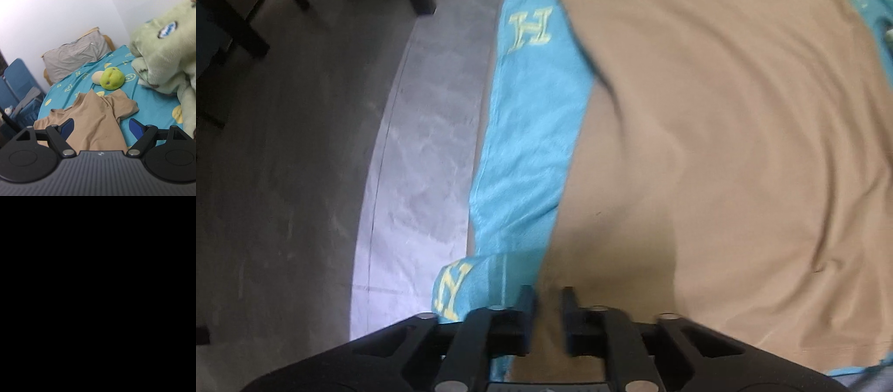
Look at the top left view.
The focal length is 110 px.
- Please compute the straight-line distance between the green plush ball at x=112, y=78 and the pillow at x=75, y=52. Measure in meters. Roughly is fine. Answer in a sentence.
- It's about 0.66 m.
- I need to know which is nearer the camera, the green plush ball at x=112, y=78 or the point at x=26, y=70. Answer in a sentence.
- The closer one is the green plush ball at x=112, y=78.
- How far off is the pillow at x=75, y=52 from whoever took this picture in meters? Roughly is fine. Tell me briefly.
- Looks like 1.01 m.
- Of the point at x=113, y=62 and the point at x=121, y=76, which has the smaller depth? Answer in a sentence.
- It's the point at x=121, y=76.
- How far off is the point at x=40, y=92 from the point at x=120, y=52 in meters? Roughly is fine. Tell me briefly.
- 0.92 m
